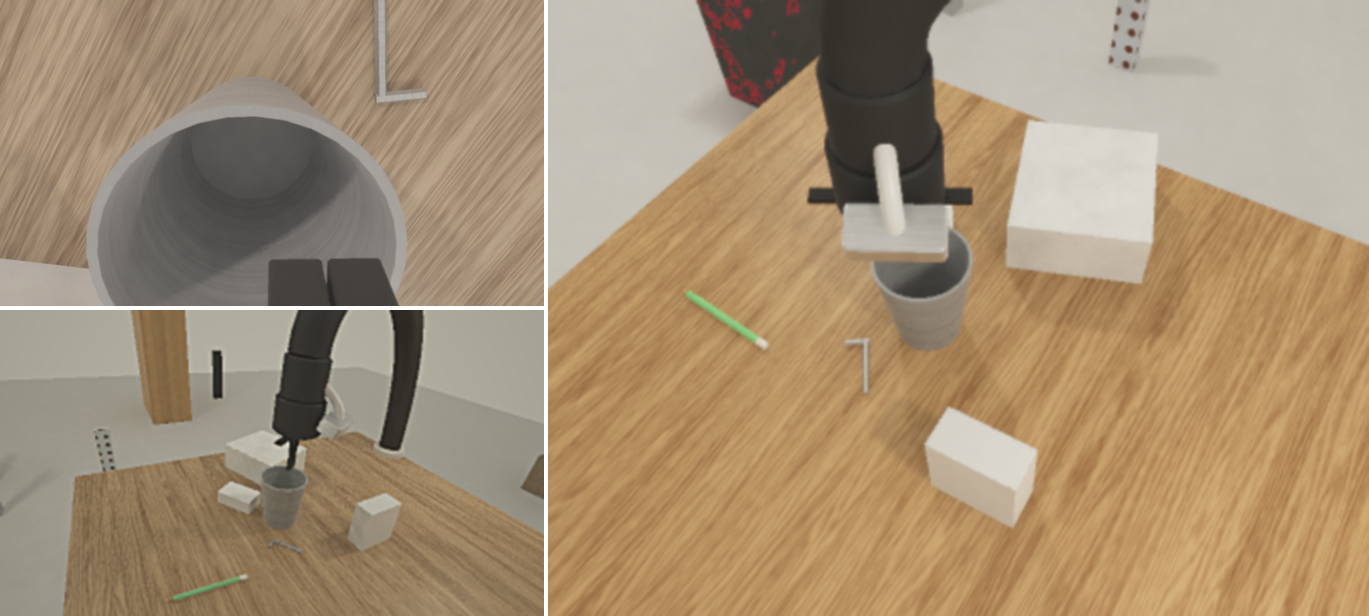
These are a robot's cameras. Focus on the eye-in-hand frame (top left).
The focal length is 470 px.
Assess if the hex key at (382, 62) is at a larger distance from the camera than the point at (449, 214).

Nope

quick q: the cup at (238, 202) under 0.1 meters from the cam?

Nope

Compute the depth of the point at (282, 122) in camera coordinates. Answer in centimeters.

About 22.1 centimeters

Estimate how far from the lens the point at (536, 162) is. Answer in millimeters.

About 237 millimeters

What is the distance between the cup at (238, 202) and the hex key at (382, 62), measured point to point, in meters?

About 0.094 meters

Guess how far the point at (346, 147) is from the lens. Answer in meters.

About 0.123 meters

